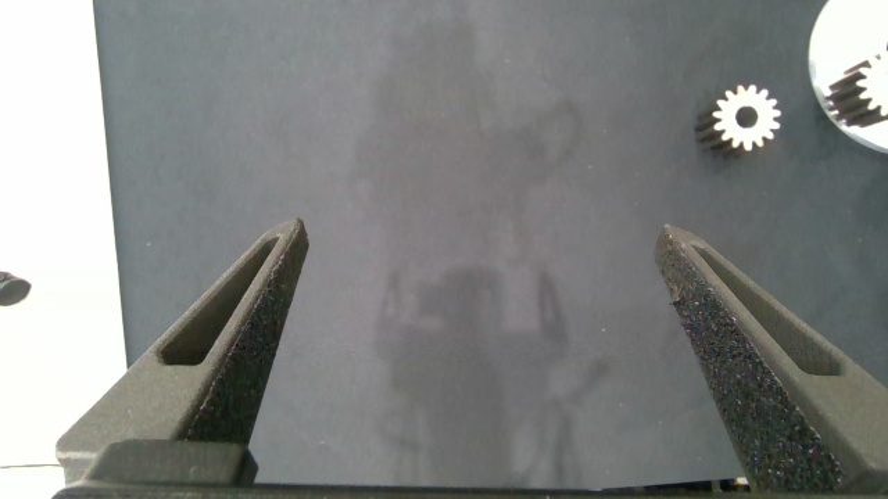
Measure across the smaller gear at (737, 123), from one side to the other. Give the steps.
Actual size ≈ 4.1 cm
Edge pixels: (726, 92), (748, 150)
Size in pixels = √((748 - 726)² + (150 - 92)²) = 62 px
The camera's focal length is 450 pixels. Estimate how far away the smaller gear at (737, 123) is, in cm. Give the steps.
Depth = focal length × actual size / size in pixels = 450 × 4.1 / 62 = 29.8 cm
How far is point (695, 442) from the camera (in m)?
0.315
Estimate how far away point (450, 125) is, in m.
0.327
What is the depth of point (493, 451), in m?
0.321
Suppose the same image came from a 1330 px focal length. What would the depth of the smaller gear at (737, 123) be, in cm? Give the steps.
Depth = focal length × actual size / size in pixels = 1330 × 4.1 / 62 = 88.0 cm
